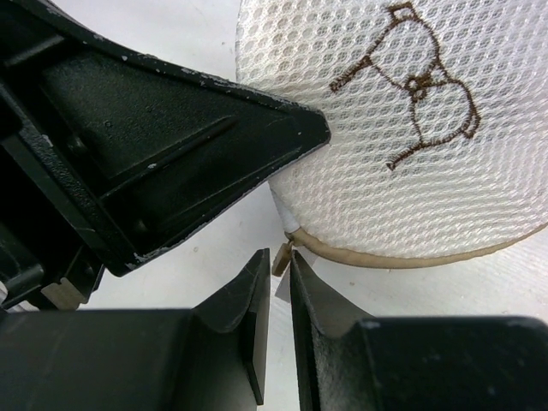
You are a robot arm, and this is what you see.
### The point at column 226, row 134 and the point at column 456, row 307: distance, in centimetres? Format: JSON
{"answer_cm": 20.8}

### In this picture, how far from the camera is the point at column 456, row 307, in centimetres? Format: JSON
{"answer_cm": 23.4}

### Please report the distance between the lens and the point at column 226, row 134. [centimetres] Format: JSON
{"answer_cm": 11.2}

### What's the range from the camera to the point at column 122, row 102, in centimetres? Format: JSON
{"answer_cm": 9.7}

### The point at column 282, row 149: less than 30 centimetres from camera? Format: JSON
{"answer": true}

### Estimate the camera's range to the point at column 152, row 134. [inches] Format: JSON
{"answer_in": 4.1}

